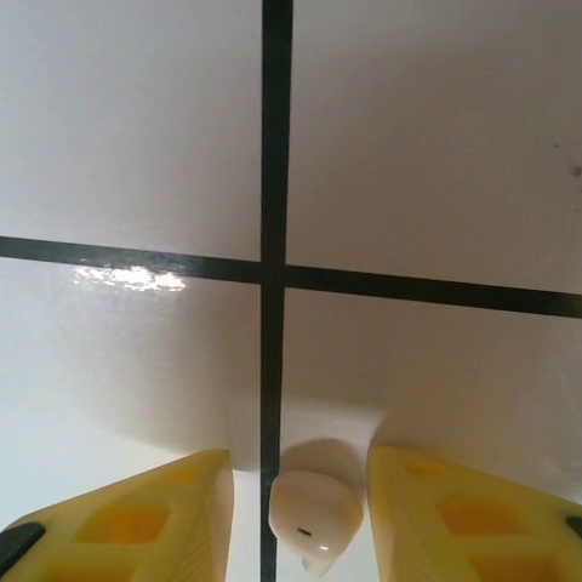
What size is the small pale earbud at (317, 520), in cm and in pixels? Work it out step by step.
Actual size ≈ 1.8 cm
Edge pixels: (273, 484), (347, 545)
Apparent size = √((347 - 273)² + (545 - 484)²) = 96 px
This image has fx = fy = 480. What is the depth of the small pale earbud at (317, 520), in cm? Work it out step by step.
Distance from the camera = focal length · actual size / apparent size = 480 · 1.8 / 96 = 9.0 cm
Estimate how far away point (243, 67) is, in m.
0.061
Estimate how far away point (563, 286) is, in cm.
6.8
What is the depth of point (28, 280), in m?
0.083
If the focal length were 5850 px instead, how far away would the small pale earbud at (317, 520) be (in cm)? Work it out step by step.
Distance from the camera = focal length · actual size / apparent size = 5850 · 1.8 / 96 = 109.7 cm
